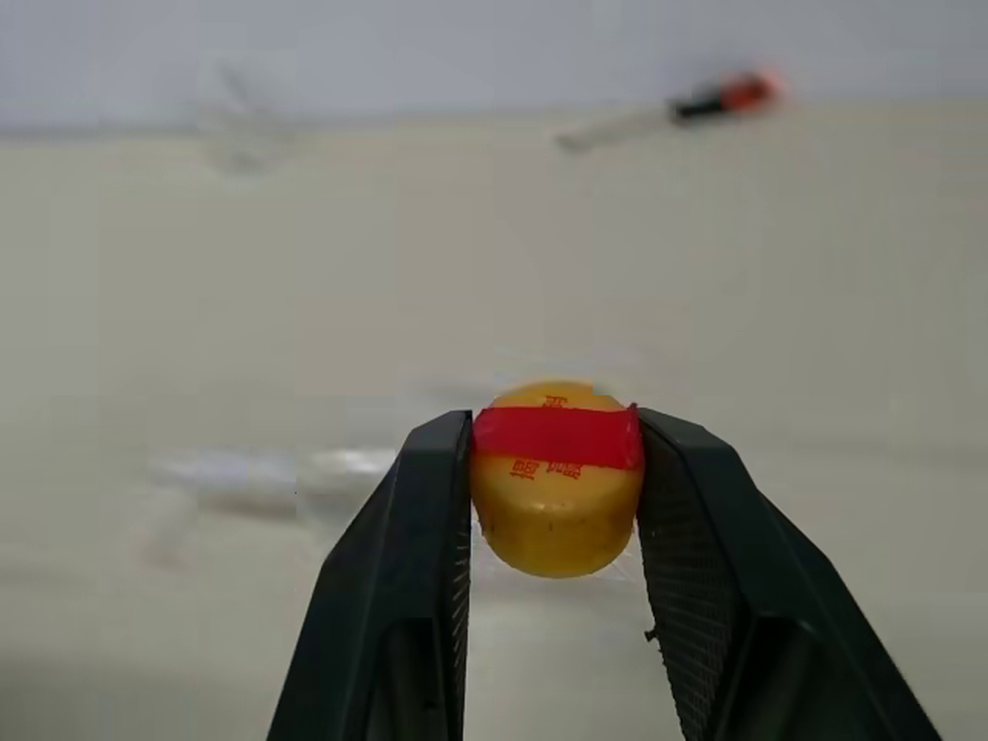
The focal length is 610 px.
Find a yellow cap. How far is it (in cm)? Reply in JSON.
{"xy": [556, 496], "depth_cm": 8.2}
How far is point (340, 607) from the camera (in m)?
0.061
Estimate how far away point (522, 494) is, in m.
0.083
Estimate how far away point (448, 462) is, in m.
0.077
